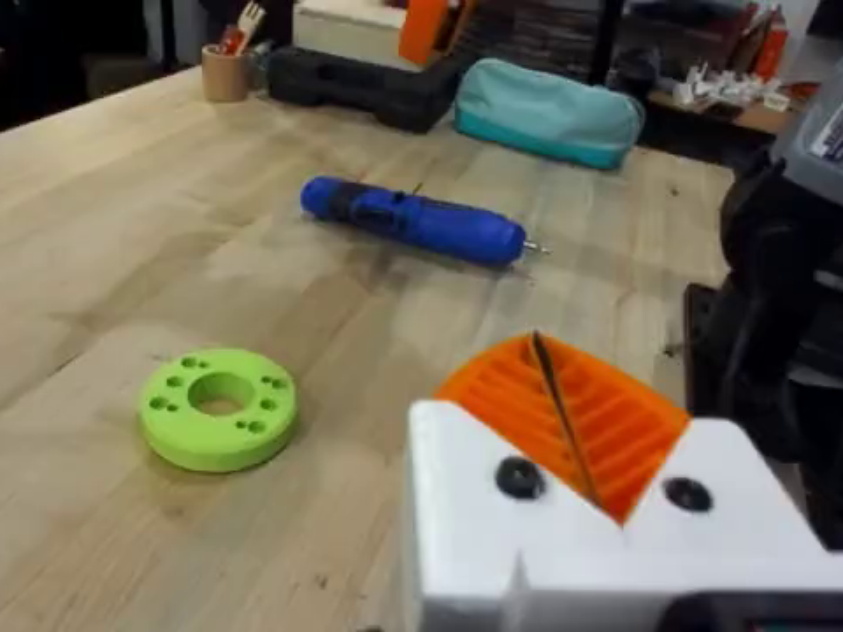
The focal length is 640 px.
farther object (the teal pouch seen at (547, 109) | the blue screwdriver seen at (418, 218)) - The teal pouch.
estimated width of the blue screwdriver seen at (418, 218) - 4.4 cm.
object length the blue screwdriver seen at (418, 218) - 21.1 cm.
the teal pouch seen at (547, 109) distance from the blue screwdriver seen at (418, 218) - 35.5 cm.
